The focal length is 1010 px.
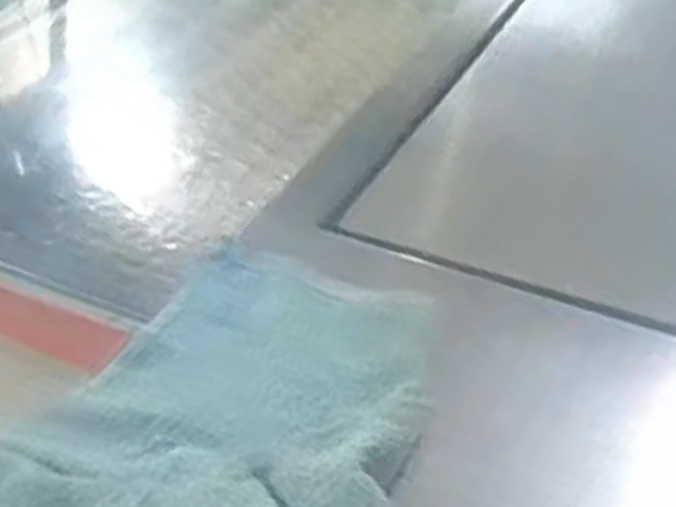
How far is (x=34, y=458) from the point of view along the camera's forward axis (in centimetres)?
44.5

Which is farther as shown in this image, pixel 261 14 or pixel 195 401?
pixel 261 14

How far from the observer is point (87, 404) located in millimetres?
487

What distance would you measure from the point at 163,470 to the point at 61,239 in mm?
311

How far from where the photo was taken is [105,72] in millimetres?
1145

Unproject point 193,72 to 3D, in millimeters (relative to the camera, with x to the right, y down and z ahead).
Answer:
(-179, -226, 1237)

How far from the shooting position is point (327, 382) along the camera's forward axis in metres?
0.491

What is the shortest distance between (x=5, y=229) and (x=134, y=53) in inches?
19.40

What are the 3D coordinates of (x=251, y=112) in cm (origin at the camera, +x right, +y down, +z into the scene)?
(-9.8, -15.9, 112.6)

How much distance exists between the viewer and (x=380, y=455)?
1.410ft

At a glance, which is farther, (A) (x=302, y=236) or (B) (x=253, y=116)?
(B) (x=253, y=116)

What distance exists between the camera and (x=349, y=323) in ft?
1.756

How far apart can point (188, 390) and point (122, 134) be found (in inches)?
29.56

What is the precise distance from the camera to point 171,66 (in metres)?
1.207

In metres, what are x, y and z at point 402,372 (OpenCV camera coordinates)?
(0.031, 0.057, 0.494)

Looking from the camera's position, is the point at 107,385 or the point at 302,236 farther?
the point at 302,236

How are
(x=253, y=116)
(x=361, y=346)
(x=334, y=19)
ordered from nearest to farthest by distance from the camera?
(x=361, y=346), (x=253, y=116), (x=334, y=19)

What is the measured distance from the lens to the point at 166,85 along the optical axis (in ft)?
3.987

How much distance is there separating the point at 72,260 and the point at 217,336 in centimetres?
22.3

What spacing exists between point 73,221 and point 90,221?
13 mm

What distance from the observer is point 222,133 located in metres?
1.108

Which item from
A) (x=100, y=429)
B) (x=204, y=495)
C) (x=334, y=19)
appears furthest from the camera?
(x=334, y=19)

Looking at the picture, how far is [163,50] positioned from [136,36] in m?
0.042
